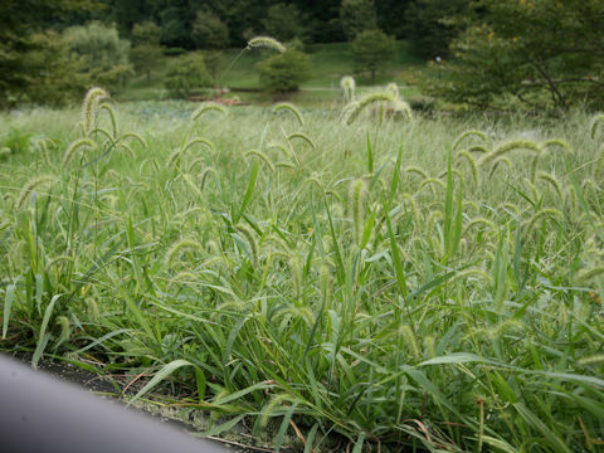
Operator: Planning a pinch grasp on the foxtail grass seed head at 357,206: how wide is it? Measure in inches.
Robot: 0.8 inches
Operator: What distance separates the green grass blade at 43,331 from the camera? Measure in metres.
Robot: 1.077 metres
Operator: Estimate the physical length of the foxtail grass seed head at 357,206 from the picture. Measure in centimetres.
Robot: 10.7 centimetres
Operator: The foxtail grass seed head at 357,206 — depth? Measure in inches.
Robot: 41.2 inches
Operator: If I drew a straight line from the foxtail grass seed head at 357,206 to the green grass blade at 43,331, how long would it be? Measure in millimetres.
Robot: 557 millimetres
